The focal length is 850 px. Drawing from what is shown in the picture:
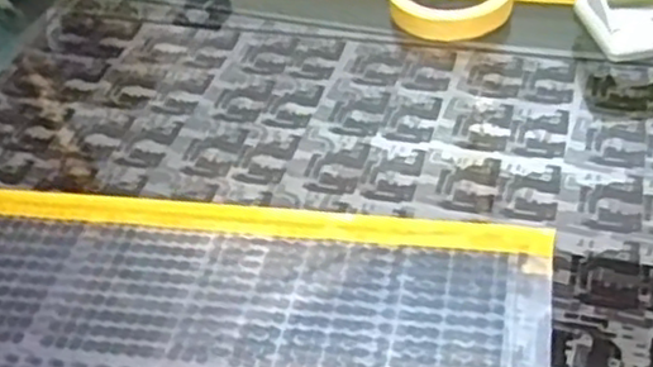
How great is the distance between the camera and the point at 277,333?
1.530ft

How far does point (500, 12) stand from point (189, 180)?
28.1 centimetres

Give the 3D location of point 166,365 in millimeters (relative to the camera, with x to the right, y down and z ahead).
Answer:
(-85, 97, 457)

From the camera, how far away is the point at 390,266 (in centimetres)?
49.2

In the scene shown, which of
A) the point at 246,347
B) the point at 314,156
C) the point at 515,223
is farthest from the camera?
the point at 314,156

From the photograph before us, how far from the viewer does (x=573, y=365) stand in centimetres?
43.2

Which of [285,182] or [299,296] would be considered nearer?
[299,296]

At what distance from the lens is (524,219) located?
0.512m

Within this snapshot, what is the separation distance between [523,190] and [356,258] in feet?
0.387

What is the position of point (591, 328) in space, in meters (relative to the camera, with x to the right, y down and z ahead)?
(0.141, 0.077, 0.449)

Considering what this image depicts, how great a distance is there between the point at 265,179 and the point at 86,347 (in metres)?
0.159

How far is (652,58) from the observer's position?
619 millimetres

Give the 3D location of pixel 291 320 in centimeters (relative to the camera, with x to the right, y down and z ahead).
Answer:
(-1.9, 7.6, 47.1)

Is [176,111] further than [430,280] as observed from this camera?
Yes

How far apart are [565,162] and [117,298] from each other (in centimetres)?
29.2

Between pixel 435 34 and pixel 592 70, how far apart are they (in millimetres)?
126

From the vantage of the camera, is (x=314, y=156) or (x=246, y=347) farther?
(x=314, y=156)

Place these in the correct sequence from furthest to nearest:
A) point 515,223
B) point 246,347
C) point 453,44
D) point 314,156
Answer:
point 453,44, point 314,156, point 515,223, point 246,347

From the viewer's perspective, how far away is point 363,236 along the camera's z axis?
514 millimetres

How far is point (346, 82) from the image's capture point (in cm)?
63.2

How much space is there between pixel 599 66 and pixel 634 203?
145 mm

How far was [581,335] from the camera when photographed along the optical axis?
1.462 feet

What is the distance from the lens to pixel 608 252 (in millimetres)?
486
